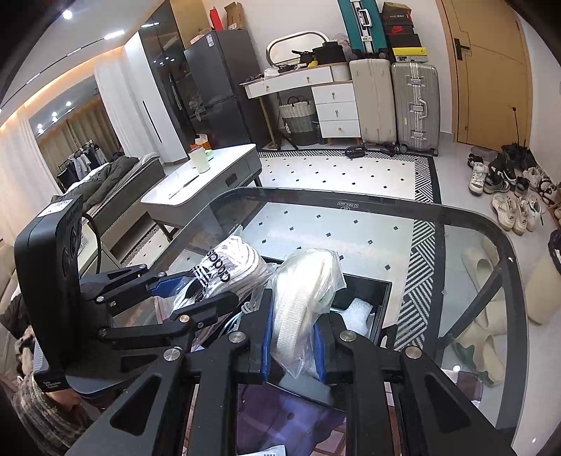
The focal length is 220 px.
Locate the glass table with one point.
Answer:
(385, 217)

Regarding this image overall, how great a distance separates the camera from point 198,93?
182.5 centimetres

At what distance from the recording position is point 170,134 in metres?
2.456

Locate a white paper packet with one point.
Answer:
(269, 450)

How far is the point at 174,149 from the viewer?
2.673 metres

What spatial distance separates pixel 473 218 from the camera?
297mm

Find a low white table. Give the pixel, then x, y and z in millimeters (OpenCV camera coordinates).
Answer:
(203,182), at (-404, -279, 910)

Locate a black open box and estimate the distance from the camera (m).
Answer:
[368, 294], 0.199 m

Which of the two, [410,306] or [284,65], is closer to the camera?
[410,306]

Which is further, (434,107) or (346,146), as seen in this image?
(346,146)

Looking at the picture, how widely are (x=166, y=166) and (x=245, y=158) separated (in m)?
2.799

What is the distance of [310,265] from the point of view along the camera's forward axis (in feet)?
0.366

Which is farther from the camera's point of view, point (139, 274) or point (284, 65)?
point (284, 65)

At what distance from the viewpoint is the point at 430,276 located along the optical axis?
68.0 centimetres

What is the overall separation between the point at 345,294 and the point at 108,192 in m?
1.867

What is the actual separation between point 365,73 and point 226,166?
119.0 cm

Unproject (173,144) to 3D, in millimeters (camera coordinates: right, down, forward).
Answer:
(-1734, -1454, 2597)

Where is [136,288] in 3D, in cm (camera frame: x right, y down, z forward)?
(-13.0, 3.8, 14.4)

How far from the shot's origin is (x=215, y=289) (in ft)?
0.488

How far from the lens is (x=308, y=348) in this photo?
9.2 cm

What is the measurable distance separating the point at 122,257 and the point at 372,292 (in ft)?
6.057
